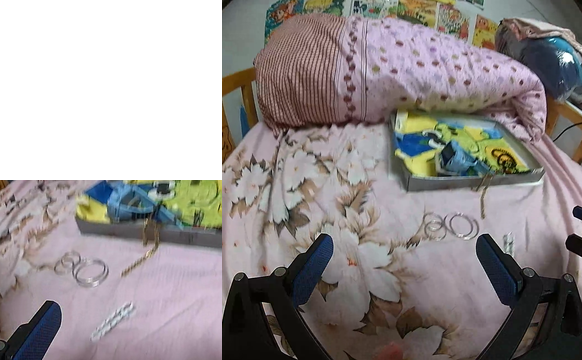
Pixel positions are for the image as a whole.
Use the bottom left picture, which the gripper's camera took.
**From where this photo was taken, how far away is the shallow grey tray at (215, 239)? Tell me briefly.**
The shallow grey tray at (215, 239) sits 22.1 cm from the camera.

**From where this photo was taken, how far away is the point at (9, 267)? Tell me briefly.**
The point at (9, 267) sits 31.6 cm from the camera.

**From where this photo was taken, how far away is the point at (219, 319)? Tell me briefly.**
The point at (219, 319) sits 17.1 cm from the camera.

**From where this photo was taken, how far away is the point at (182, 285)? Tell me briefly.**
The point at (182, 285) sits 21.2 cm from the camera.

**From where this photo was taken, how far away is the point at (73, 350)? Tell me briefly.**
The point at (73, 350) sits 19.2 cm from the camera.

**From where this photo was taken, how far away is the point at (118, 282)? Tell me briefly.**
The point at (118, 282) sits 24.1 cm from the camera.

